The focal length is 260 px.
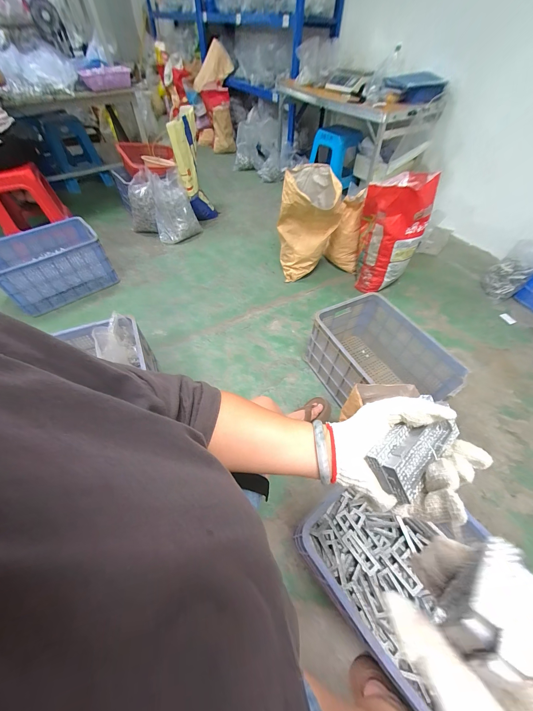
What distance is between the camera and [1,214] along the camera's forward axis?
1.49 m

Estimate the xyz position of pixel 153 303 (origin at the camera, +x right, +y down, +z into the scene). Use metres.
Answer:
(-0.659, -0.300, 1.516)

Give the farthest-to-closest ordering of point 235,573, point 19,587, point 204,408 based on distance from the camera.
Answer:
point 204,408
point 235,573
point 19,587

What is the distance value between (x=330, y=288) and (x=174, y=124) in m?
1.30

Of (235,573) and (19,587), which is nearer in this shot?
(19,587)

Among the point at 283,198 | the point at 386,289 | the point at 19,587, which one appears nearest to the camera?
the point at 19,587

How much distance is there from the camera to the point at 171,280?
5.509 feet

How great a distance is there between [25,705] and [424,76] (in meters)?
2.63

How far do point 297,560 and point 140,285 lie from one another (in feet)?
5.36

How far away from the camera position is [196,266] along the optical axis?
1.70 metres

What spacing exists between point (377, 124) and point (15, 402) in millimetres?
2203

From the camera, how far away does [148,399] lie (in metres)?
0.20

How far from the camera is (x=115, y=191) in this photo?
2.21 m

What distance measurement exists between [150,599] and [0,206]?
2.21 metres

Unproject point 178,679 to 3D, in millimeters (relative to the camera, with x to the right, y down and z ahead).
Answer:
(-41, 151, 121)

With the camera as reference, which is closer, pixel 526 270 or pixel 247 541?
pixel 247 541

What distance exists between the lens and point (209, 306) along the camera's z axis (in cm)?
151.0

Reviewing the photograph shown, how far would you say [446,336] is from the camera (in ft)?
4.50

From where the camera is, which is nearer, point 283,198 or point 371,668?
point 371,668

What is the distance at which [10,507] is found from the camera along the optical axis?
0.11 meters

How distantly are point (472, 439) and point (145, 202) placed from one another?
2283 millimetres

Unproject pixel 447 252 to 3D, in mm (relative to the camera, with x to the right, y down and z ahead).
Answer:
(1264, -714, 1812)

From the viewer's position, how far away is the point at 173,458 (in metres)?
0.18
